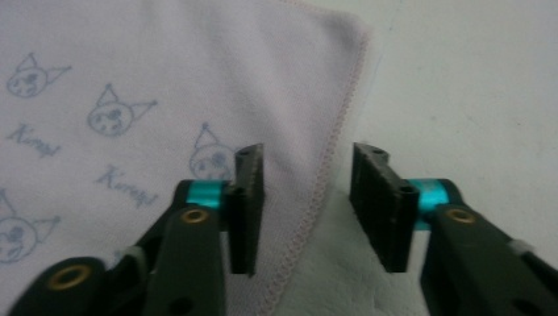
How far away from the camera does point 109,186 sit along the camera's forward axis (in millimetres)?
115

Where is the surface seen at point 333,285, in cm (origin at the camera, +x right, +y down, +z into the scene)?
(1.9, 4.3, 9.7)

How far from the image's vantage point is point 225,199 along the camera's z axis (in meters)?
0.073

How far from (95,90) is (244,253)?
0.116 meters

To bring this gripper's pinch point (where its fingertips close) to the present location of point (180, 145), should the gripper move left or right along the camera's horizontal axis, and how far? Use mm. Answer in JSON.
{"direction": "left", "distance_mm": 50}

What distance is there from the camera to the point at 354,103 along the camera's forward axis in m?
0.127

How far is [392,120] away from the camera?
122 mm

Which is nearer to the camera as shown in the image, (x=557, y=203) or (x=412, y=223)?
(x=412, y=223)

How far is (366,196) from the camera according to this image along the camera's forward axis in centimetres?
8.3

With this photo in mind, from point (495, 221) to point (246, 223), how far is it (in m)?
0.093

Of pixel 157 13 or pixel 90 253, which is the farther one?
pixel 157 13

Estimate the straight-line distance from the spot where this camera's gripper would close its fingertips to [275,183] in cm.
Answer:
1.1

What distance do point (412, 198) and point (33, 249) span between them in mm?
131

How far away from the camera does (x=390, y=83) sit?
13.1 centimetres

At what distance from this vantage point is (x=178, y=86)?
135 mm

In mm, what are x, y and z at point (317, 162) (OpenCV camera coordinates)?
(16, 2, 115)

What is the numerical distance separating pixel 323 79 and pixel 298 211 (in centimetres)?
6.3

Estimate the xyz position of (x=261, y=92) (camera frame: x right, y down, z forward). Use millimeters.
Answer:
(-8, -30, 131)

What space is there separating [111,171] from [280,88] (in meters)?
0.081

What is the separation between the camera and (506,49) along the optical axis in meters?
0.136

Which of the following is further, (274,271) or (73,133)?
(73,133)

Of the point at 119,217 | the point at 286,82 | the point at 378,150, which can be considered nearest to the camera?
the point at 378,150

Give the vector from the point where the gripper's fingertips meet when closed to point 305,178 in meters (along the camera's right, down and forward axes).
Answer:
(0.002, 0.002, 0.001)

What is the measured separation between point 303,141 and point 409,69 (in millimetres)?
63

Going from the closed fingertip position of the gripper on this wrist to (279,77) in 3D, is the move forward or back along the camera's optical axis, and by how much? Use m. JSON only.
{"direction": "forward", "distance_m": 0.022}

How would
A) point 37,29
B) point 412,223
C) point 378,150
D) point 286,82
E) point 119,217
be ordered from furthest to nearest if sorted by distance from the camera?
point 37,29 → point 286,82 → point 119,217 → point 378,150 → point 412,223

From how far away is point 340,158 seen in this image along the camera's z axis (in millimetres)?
116
